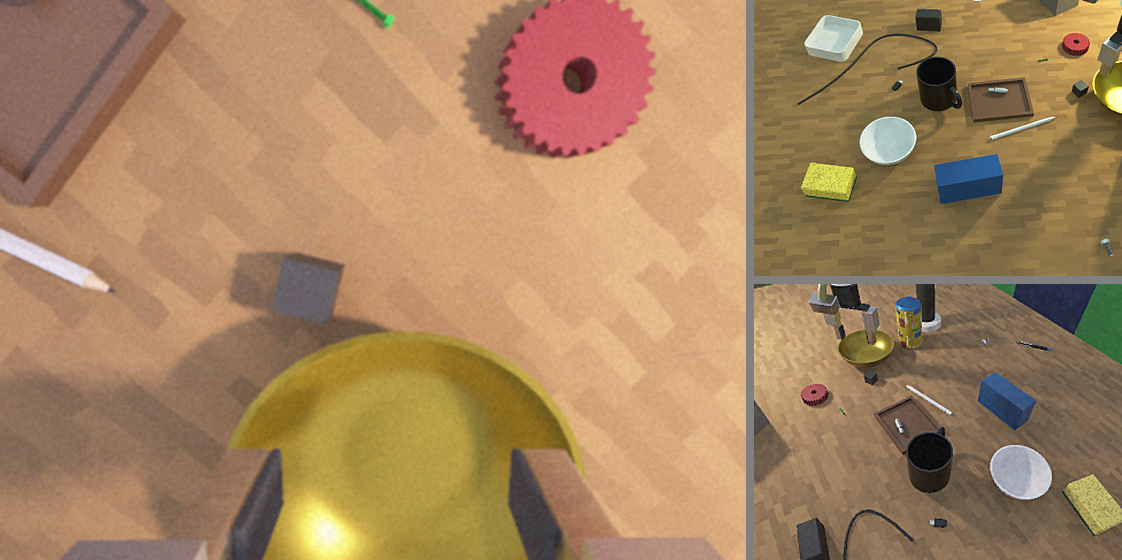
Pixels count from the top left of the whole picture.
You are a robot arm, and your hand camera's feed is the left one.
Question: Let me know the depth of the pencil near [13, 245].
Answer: 20.5 centimetres

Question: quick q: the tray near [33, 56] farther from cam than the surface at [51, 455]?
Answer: No

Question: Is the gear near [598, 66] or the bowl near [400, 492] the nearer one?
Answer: The gear

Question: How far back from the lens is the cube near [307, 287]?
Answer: 18.4 centimetres

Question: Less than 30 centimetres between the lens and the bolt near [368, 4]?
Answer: Yes

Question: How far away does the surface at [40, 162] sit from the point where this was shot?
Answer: 19.5 centimetres

